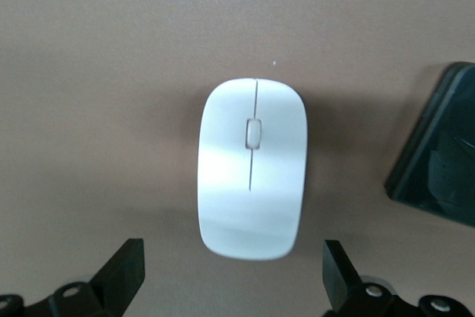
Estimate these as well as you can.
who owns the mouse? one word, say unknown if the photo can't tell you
Unknown
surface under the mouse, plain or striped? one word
Plain
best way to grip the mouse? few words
Gently, by its long sides
For this frame, decide whether the end effector is aligned with the white mouse at (251, 168) to within 1 inch. Reply YES or NO.
NO
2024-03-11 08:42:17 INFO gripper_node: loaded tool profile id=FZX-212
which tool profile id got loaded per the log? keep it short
Tool profile FZX-212
